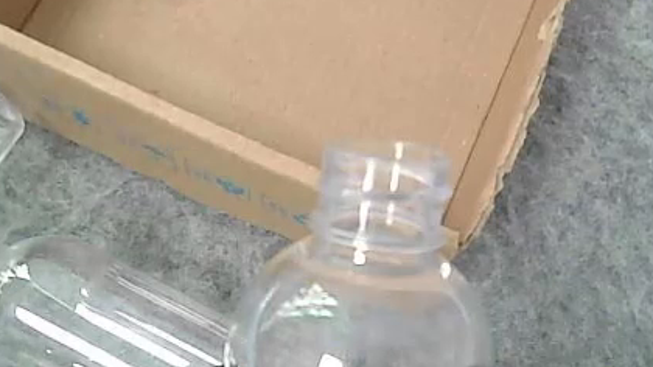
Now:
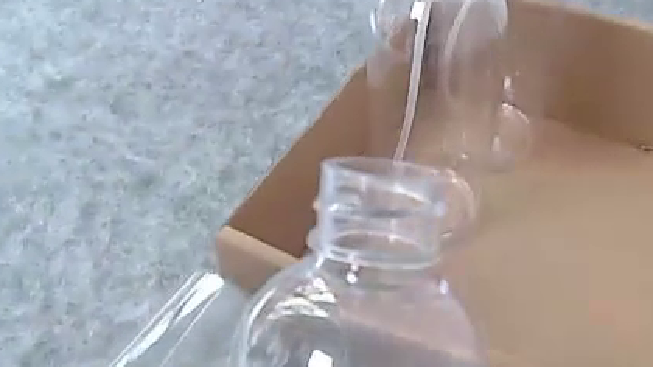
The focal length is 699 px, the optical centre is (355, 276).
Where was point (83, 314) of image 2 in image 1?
out of view
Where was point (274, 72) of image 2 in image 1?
out of view
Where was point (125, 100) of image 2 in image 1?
out of view
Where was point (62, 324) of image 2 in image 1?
out of view
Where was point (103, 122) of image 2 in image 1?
out of view
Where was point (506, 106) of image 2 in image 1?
out of view
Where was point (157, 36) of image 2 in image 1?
out of view
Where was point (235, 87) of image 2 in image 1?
out of view
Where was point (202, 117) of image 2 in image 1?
out of view
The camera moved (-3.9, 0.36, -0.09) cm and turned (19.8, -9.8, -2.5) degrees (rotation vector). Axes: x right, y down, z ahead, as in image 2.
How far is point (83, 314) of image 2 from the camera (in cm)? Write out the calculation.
Match in image 1: out of view, so can't triangulate
Depth by eye ≈ 25.1 cm
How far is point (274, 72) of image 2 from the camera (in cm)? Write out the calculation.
Match in image 1: out of view, so can't triangulate
Depth by eye ≈ 32.9 cm
